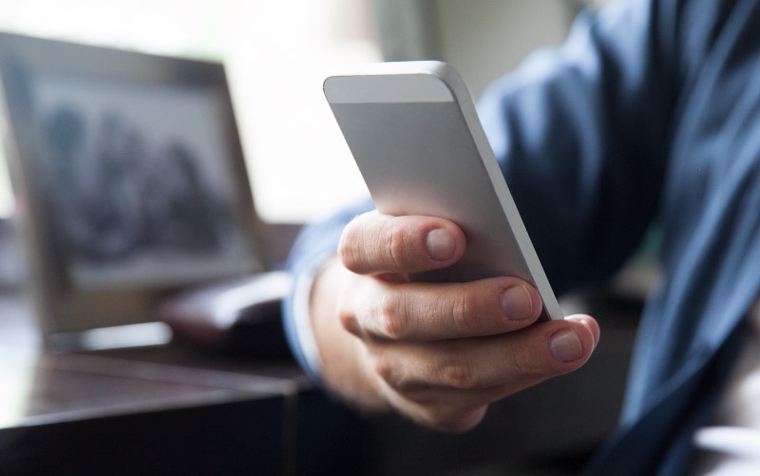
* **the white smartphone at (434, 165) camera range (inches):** 13.3
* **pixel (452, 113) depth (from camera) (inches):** 12.3
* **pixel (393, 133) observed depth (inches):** 13.4
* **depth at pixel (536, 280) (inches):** 13.6
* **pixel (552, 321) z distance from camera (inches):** 14.1
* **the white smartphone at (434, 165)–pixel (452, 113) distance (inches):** 1.1
